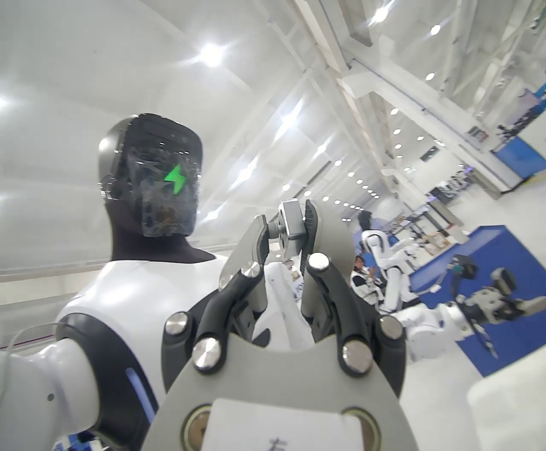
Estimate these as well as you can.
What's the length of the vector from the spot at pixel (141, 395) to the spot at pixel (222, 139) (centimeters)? Around 390.1 centimeters.
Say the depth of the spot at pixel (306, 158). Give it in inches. Estimated at 208.4 inches.
